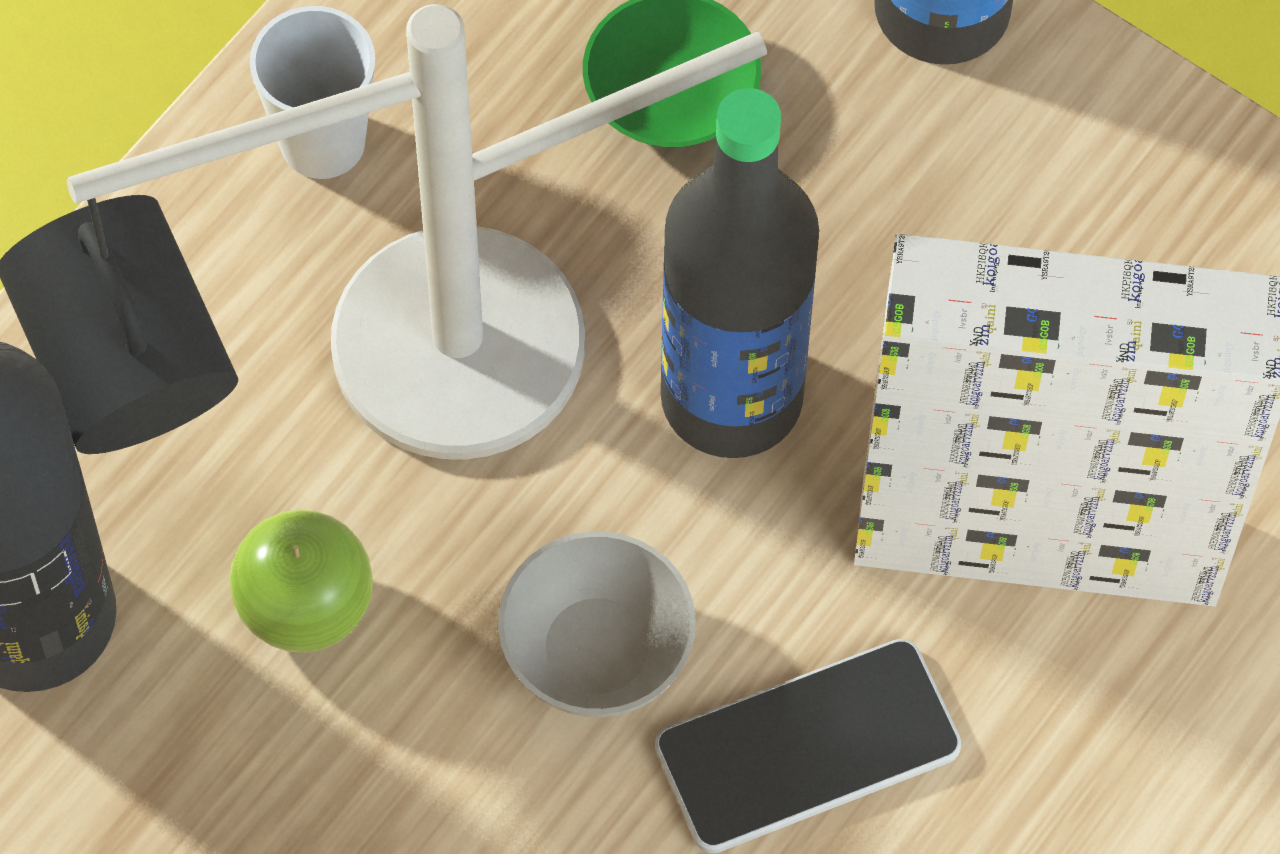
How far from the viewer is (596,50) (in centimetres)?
232.0

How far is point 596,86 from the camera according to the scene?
231.4 cm

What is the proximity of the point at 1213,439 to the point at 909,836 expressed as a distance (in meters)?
0.274

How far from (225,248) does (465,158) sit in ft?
0.891

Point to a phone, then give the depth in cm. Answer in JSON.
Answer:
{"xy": [807, 745], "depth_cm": 216.2}

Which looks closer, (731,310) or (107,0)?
(731,310)

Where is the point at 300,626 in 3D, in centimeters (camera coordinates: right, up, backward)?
(-17.1, -10.1, -214.2)

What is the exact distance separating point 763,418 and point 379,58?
319 millimetres

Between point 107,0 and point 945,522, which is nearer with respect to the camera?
point 945,522

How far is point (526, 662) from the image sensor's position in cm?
217.3

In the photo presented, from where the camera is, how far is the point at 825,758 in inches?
85.01

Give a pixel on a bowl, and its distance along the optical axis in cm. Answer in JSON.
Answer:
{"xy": [657, 48], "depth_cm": 233.9}

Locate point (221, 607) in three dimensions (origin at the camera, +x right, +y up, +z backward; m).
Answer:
(-0.217, -0.094, -2.201)

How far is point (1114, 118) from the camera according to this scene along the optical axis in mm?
2327

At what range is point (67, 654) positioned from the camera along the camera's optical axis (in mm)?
2154

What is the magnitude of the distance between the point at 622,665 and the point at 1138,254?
1.206ft

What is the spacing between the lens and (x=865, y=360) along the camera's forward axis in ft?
7.426

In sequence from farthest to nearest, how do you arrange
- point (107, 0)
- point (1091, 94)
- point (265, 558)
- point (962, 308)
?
point (107, 0) > point (1091, 94) > point (265, 558) > point (962, 308)

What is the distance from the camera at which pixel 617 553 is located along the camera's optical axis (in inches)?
86.16
